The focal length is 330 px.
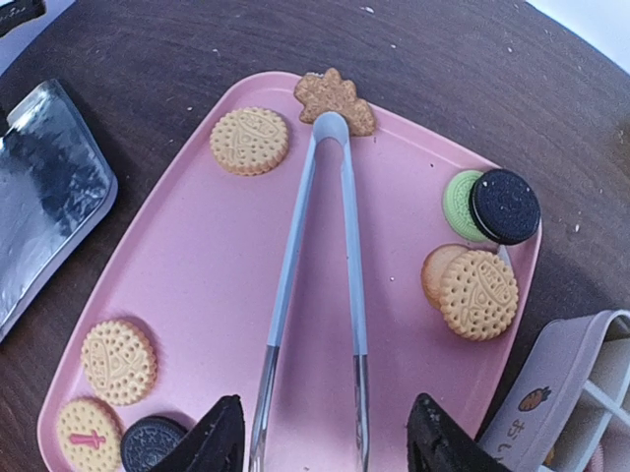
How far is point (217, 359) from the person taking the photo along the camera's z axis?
0.160 m

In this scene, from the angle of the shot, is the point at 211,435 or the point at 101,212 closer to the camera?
the point at 211,435

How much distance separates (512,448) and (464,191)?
0.478ft

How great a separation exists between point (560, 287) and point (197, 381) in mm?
229

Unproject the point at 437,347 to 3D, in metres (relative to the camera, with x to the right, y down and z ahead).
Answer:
(0.063, 0.061, 0.165)

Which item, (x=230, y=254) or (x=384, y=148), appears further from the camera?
(x=384, y=148)

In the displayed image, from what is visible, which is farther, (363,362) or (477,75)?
(477,75)

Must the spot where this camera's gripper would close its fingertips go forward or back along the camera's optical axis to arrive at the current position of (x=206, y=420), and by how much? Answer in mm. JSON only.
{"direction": "back", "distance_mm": 18}

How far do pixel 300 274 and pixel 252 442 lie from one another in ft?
0.308

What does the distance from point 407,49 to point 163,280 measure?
0.806ft

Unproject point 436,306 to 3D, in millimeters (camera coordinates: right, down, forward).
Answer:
(62, 39, 169)

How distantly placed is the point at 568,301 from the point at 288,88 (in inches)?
9.36

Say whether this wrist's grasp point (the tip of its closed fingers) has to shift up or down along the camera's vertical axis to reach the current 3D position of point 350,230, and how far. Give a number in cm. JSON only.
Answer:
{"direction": "up", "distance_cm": 5.6}

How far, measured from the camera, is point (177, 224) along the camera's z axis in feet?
0.597

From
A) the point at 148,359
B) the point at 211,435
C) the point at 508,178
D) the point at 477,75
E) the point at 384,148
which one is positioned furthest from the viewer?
the point at 477,75

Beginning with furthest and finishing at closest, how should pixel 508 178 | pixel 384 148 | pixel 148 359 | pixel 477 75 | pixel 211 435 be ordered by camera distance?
pixel 477 75 → pixel 384 148 → pixel 508 178 → pixel 148 359 → pixel 211 435

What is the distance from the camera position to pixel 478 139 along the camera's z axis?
212mm

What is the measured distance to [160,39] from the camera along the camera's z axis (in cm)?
23.9

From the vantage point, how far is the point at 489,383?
15.2 centimetres

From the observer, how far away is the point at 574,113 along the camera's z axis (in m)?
0.230

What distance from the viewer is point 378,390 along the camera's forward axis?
15.7cm

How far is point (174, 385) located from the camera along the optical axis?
0.154m

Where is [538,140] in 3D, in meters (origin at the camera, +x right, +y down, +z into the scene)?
(0.171, -0.073, 0.216)

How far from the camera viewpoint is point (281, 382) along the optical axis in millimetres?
158

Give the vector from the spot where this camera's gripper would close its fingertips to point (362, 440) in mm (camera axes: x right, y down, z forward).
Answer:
(20, 52, 56)

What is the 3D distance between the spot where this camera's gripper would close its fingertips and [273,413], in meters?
0.075

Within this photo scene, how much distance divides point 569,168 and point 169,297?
0.968ft
